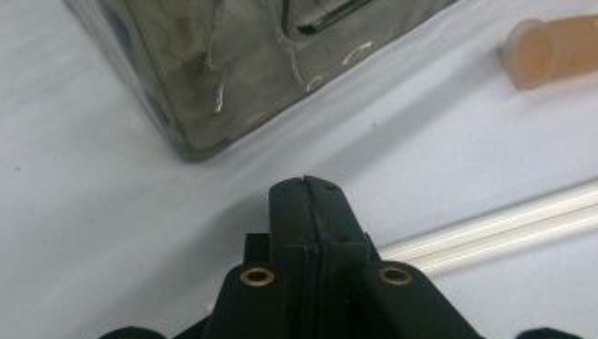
Quick sanity check: the smoky bin at (x=243, y=47) more than 6 cm out from the camera? Reply YES or NO.
Answer: YES
Figure out the depth difference between point (x=585, y=63) and the closer point (x=0, y=328)
Measure in cm.
Answer: 3.8
Estimate how far from the lens point (x=593, y=130) is. Measure in cm.
Answer: 13.8
distance from camera to point (x=39, y=204), in cm?
Answer: 11.6
